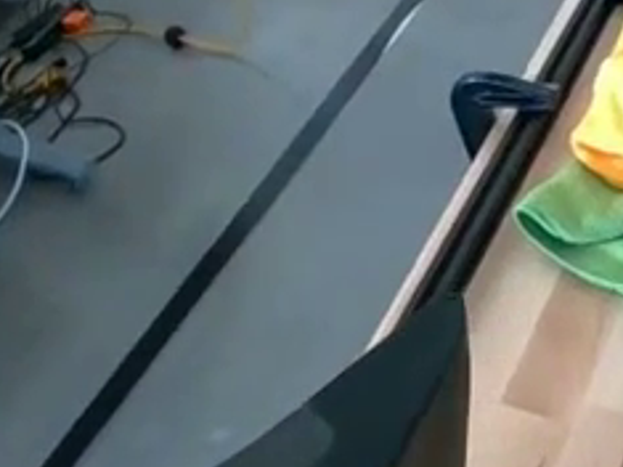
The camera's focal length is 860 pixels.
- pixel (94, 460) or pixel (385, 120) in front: pixel (94, 460)
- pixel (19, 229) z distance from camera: 2.36 m
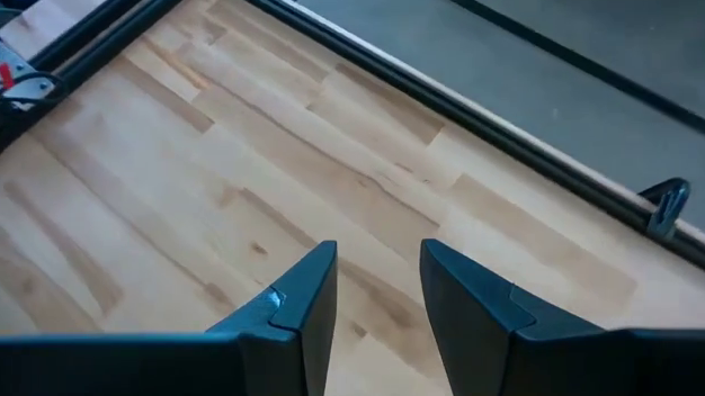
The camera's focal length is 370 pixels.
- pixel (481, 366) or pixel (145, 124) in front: pixel (481, 366)
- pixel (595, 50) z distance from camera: 1.55 m
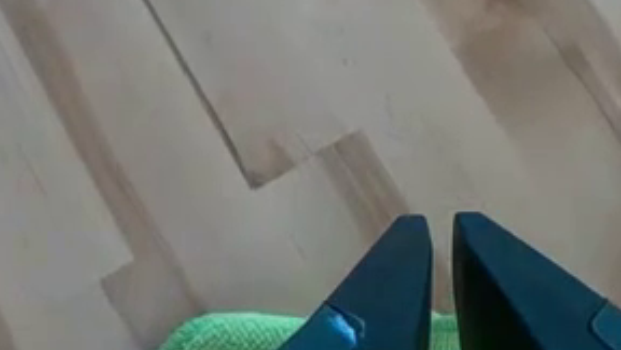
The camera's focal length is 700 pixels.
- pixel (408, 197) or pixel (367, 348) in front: pixel (367, 348)
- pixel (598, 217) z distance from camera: 0.24 m
